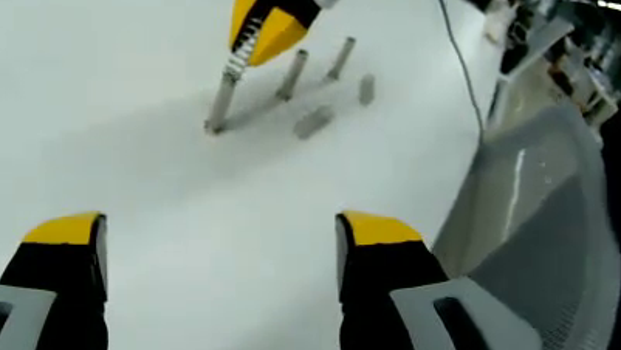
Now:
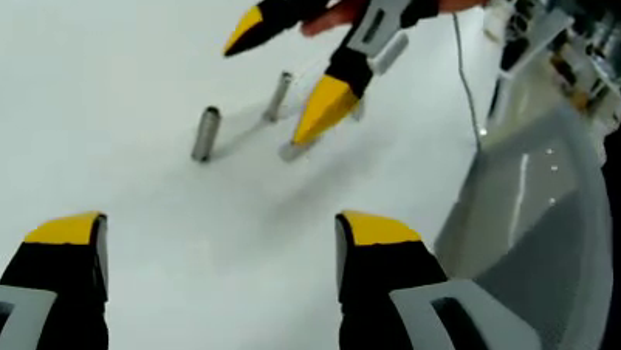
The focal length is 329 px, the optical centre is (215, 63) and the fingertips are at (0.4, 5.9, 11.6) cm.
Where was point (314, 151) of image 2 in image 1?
[320, 135]
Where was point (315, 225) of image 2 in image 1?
[316, 208]
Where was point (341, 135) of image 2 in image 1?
[348, 121]
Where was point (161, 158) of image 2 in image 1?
[165, 133]
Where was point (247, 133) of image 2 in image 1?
[256, 111]
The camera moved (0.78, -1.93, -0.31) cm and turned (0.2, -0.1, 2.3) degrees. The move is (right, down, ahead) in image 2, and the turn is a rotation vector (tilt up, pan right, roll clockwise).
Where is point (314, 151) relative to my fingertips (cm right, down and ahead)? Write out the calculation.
Match in image 1: (320, 135)
Lens distortion: too large to triangulate
Depth by eye ≈ 31.3 cm
Right of the camera ≈ 9.9 cm
Down from the camera ≈ 8.9 cm
Offset = (right, down, depth) - fingertips = (9.9, 8.9, 31.3) - (0.4, 5.9, 11.6) = (9.5, 3.0, 19.7) cm
Between the fingers? no
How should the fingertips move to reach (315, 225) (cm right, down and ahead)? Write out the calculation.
Match in image 1: (316, 208)
Lens distortion: too large to triangulate
Depth by eye ≈ 24.3 cm
Right of the camera ≈ 8.3 cm
Down from the camera ≈ 13.6 cm
Offset = (right, down, depth) - fingertips = (8.3, 13.6, 24.3) - (0.4, 5.9, 11.6) = (7.9, 7.7, 12.7) cm
Between the fingers? no
